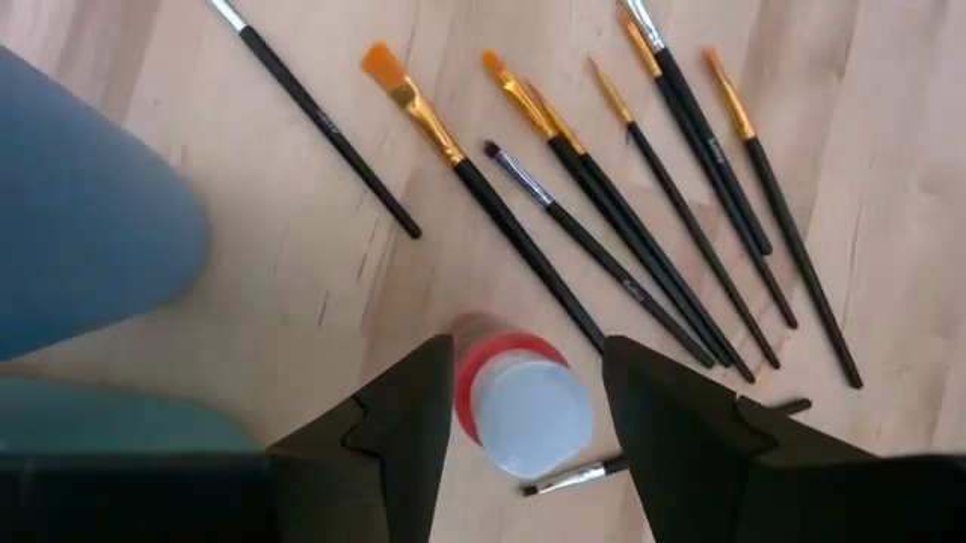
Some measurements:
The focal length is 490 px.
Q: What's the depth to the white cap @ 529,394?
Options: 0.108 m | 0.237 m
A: 0.108 m
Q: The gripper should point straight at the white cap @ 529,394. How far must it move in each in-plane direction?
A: 0.001 m to the left, then 0.006 m down
